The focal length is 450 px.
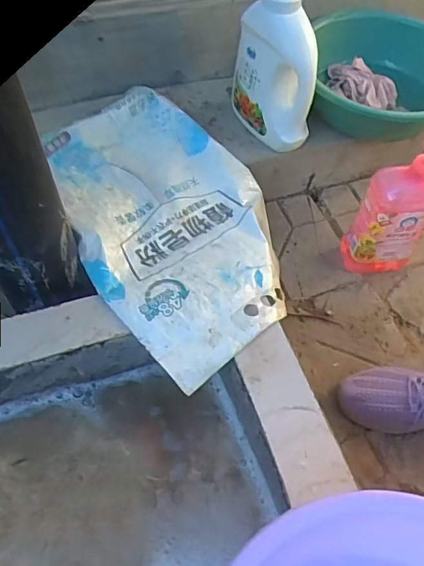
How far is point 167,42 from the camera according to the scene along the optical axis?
2.978 feet

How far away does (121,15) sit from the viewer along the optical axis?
0.83m

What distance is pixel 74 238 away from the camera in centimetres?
68.0

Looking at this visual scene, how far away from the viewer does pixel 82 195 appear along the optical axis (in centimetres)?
75.7

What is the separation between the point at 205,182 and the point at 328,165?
0.983 ft

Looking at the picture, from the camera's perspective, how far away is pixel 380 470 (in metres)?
0.66

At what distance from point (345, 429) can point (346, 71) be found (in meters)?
0.73

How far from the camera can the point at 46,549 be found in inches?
23.18

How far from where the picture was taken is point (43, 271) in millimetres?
636

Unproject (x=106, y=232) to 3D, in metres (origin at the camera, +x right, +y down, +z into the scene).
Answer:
(-0.164, -0.079, 0.709)

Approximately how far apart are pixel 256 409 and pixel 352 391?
0.628ft

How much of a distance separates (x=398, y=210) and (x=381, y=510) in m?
0.47

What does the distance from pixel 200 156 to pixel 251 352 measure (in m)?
0.40

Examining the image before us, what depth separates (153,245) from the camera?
0.73 m

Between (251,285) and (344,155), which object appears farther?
(344,155)

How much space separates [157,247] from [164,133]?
247 mm

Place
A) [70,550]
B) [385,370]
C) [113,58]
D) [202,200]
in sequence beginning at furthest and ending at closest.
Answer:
[113,58] > [202,200] > [385,370] > [70,550]

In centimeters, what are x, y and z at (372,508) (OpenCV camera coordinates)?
(14.0, 19.7, 39.7)

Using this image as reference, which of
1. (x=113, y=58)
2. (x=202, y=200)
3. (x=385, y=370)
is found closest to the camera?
(x=385, y=370)

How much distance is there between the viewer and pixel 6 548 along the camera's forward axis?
0.59 m

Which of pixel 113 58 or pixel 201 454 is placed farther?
pixel 113 58

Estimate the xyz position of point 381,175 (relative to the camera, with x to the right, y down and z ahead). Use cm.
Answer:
(27.0, -17.1, 72.5)
